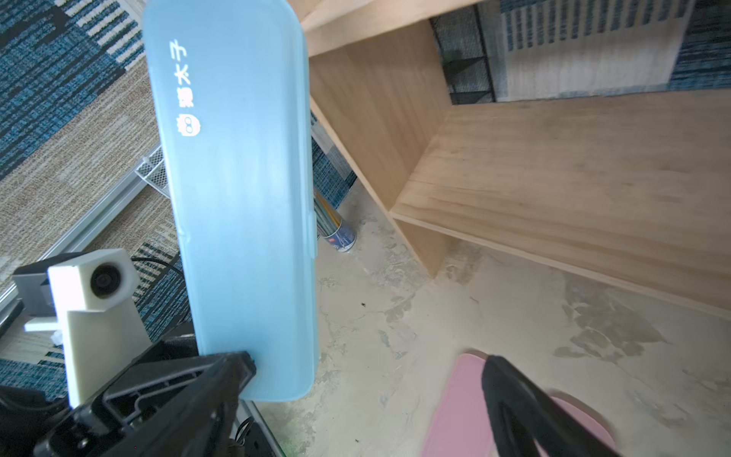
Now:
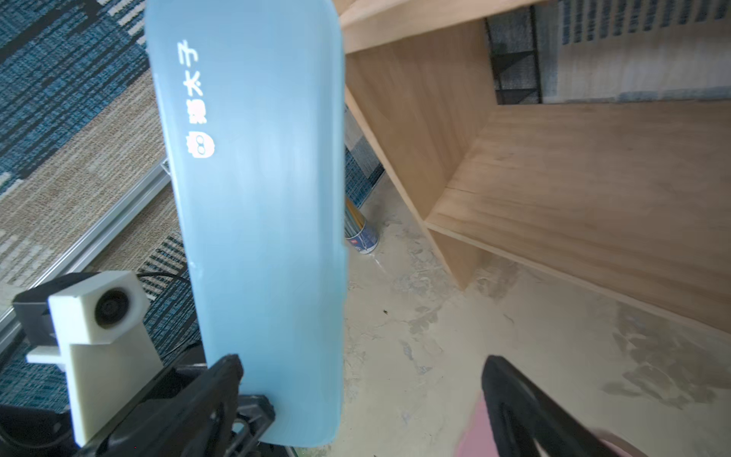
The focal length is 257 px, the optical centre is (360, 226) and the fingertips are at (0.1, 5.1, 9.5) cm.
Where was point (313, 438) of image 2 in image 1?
[290, 391]
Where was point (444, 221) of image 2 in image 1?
[407, 210]
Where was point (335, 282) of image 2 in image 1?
[305, 247]
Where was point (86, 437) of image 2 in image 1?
[80, 397]
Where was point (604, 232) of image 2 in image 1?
[535, 209]
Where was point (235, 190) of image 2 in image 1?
[218, 167]
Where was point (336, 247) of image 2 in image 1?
[305, 219]
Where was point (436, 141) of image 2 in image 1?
[396, 137]
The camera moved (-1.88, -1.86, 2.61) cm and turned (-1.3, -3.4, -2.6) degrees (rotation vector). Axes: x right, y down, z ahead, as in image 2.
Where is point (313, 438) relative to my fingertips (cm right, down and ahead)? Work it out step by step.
In image 1: (290, 391)
Lens distortion: small
With the camera's turn undone = (290, 391) rotated by (1.3, 3.4, 2.6) degrees = (300, 378)
Parallax in y = 378 - 438 = -60 px
Pixels from centre = 378 - 226 = 152 px
Depth = (focal length × move down - pixels from centre × move ahead) / parallax = (257 × (-1.86) - 152 × 2.61) / (-60) = (-478.02 - 396.72) / (-60) = -874.74 / (-60) = 14.6 cm
Right of the camera ≈ -2.7 cm
Down from the camera ≈ 11.2 cm
Offset = (right, down, depth) - fingertips = (-2.7, 11.2, 14.6) - (0.1, 5.1, 9.5) = (-2.8, 6.1, 5.1) cm
Between the fingers? no
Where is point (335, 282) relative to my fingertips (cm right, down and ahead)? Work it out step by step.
In image 1: (305, 247)
Lens distortion: small
With the camera's turn undone = (305, 247) rotated by (1.3, 3.4, 2.6) degrees = (320, 239)
Parallax in y = 239 - 282 = -43 px
Pixels from centre = 239 - 226 = 13 px
Depth = (focal length × move down - pixels from centre × move ahead) / parallax = (257 × (-1.86) - 13 × 2.61) / (-43) = (-478.02 - 33.93) / (-43) = -511.95 / (-43) = 11.9 cm
Right of the camera ≈ -1.2 cm
Down from the camera ≈ 2.4 cm
Offset = (right, down, depth) - fingertips = (-1.2, 2.4, 11.9) - (0.1, 5.1, 9.5) = (-1.3, -2.7, 2.4) cm
Between the fingers? no
